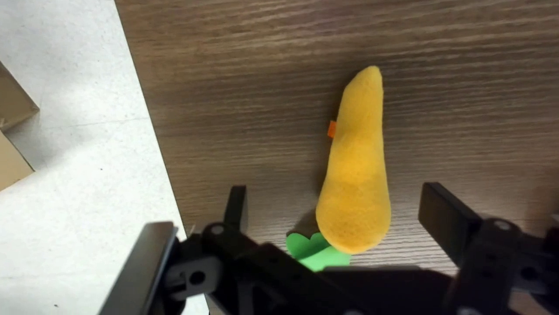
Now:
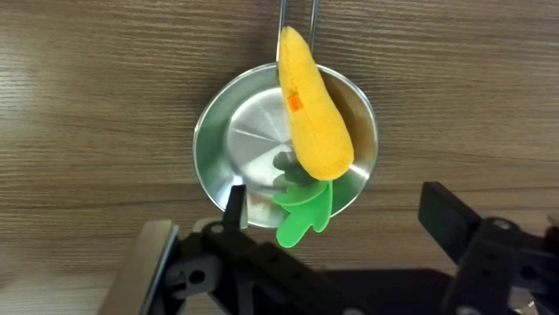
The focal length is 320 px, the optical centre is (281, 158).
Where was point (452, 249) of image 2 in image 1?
on the gripper
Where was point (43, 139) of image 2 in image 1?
hidden
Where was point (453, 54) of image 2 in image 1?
out of view
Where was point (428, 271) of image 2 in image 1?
on the gripper
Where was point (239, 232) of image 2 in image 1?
on the gripper
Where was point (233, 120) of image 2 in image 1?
out of view
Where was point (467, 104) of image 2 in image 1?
out of view
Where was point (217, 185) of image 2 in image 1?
out of view
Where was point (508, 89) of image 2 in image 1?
out of view
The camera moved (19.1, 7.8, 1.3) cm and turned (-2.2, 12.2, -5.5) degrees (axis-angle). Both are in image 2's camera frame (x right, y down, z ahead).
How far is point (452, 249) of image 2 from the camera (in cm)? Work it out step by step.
Match in image 1: it moves with the camera, so can't triangulate
Depth ~ 13.8 cm
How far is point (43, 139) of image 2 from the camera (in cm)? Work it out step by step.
Match in image 1: hidden, so can't triangulate
Depth ~ 24.7 cm
